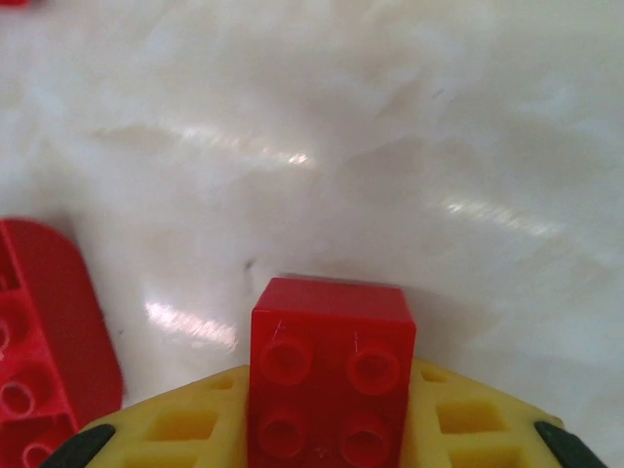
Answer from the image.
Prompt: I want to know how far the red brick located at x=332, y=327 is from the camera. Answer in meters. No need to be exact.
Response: I'd say 0.08 m.

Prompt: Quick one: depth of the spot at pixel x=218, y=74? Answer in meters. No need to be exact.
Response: It's about 0.09 m away.

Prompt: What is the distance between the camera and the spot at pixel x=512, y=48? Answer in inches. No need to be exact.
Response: About 3 in from the camera.

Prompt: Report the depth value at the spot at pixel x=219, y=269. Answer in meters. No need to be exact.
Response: The spot at pixel x=219, y=269 sits about 0.10 m away.

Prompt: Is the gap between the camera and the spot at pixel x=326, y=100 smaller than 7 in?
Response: Yes

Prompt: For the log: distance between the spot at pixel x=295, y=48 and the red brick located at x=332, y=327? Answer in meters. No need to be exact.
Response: 0.06 m or so.

